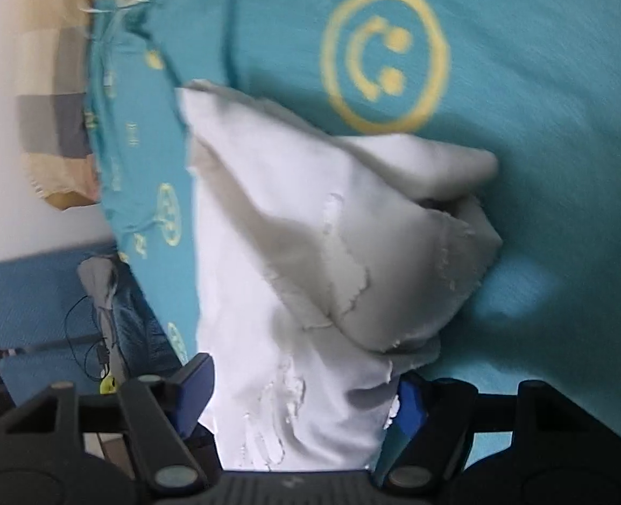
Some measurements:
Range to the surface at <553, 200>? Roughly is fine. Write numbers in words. four inches
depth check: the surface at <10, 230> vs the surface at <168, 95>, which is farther the surface at <10, 230>
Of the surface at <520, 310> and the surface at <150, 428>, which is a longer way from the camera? the surface at <520, 310>
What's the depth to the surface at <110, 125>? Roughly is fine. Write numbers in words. twenty-six inches
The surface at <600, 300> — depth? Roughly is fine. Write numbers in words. four inches
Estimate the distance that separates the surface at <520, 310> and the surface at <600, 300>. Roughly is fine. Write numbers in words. one inch
